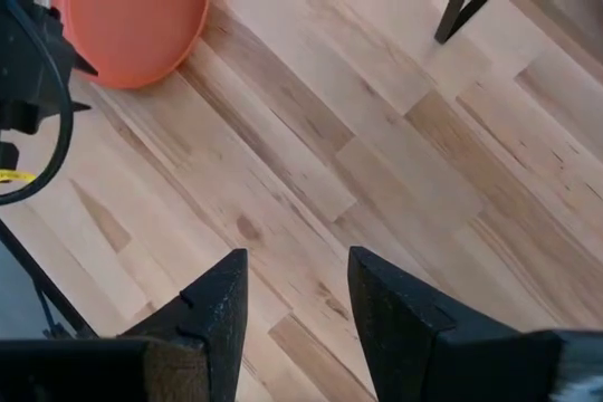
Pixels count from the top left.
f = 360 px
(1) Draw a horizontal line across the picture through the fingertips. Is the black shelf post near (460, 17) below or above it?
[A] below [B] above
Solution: B
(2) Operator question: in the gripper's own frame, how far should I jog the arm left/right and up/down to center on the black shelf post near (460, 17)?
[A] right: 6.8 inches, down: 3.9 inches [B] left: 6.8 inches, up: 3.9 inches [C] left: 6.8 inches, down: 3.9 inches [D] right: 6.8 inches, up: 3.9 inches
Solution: D
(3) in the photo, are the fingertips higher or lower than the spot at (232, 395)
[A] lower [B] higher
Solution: B
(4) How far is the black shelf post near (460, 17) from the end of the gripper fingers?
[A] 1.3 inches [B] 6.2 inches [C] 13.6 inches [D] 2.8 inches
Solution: C
